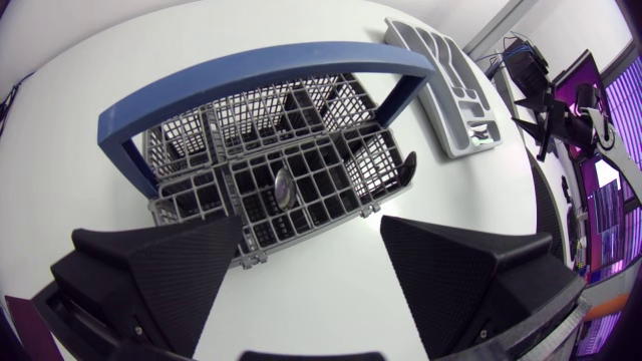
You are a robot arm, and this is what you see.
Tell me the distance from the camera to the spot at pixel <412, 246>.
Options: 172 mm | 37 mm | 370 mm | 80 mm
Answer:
80 mm
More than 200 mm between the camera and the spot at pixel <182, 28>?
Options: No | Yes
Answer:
Yes
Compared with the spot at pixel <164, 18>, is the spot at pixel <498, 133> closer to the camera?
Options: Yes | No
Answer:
No
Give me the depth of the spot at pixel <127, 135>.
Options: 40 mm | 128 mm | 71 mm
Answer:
71 mm
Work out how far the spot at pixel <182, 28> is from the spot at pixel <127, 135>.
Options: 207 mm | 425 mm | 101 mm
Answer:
425 mm
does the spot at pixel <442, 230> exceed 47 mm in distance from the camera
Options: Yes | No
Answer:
Yes
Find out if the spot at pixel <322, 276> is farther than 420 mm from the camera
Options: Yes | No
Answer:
No
